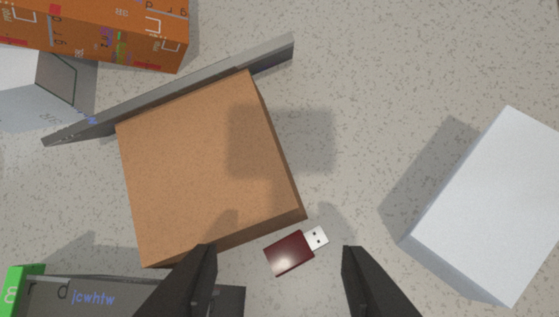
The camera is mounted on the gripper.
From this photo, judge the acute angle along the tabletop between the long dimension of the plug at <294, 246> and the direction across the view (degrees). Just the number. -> 27
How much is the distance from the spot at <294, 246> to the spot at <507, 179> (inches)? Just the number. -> 5
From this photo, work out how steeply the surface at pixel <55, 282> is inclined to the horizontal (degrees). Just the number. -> 0
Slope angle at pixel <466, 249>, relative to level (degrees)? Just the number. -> 0
